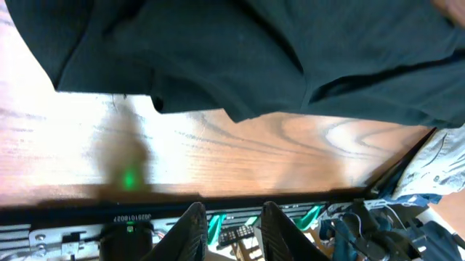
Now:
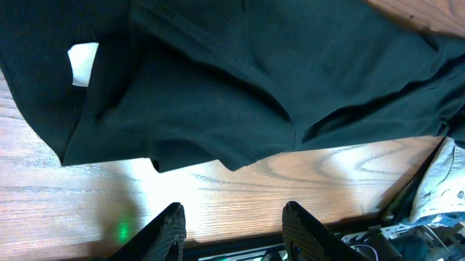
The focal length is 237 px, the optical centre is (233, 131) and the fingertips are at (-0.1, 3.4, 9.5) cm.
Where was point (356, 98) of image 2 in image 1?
[368, 65]
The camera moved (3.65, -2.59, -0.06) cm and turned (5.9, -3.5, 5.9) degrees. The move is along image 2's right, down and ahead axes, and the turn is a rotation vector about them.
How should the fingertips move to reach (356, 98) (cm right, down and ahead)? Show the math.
Match in image 1: (368, 65)
Lens distortion: small
Without the rotation = (368, 65) rotated by (-5.9, 3.5, -5.9) degrees = (377, 74)
Disparity in y = 74 - 98 = -24 px
Pixels from centre = 74 - 131 = -57 px
Depth = (focal length * move down - pixels from centre * move ahead) / disparity = (237 * (-2.59) - (-57) * (-0.06)) / (-24) = (-613.83 - 3.42) / (-24) = -617.25 / (-24) = 25.7 cm
Right of the camera = (x - centre x) * depth / focal length = (356 - 233) * 25.7 / 237 = 13.3 cm
Down from the camera = (y - centre y) * depth / focal length = (98 - 131) * 25.7 / 237 = -3.6 cm
Offset = (right, down, depth) - fingertips = (13.3, -3.6, 25.7) - (-0.1, 3.4, 9.5) = (13.4, -7.0, 16.2) cm
Between the fingers? no
